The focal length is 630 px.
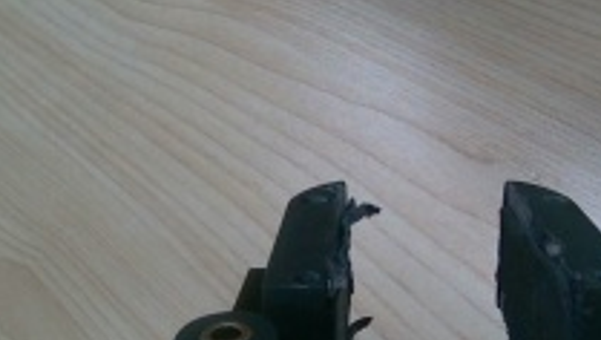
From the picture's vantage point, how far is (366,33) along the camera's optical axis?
8.26 inches

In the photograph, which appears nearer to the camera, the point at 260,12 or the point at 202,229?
the point at 202,229

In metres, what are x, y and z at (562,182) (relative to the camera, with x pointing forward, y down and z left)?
(0.162, 0.003, -0.071)

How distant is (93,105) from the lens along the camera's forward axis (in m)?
0.258

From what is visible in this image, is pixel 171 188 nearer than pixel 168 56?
Yes

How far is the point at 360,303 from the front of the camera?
176 mm

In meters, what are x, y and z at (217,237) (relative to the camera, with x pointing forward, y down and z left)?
(0.208, 0.022, 0.026)

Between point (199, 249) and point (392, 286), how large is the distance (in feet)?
0.226

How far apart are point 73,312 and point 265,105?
98 millimetres

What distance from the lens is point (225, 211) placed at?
210 millimetres

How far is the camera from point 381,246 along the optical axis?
7.07 inches

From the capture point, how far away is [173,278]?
210 millimetres

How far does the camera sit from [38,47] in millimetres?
288

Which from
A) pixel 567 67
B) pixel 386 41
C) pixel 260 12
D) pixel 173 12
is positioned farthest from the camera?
pixel 173 12

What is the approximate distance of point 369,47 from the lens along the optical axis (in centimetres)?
20.7

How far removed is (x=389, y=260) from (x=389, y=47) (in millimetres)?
71

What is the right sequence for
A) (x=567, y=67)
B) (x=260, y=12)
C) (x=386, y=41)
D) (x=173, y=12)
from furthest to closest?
(x=173, y=12) → (x=260, y=12) → (x=386, y=41) → (x=567, y=67)

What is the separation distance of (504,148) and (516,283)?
91mm

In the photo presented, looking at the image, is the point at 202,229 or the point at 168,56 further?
the point at 168,56

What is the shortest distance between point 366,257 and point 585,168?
0.066 m

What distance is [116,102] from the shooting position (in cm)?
25.3

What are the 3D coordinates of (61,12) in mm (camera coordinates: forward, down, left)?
(290, -68, 102)

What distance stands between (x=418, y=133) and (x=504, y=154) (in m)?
0.027
